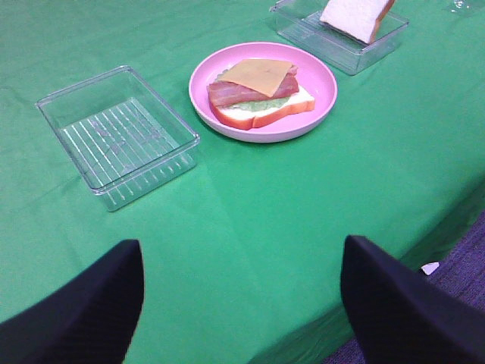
whats closer to the camera the bread slice at (358, 18) or the sandwich at (258, 91) -> The sandwich
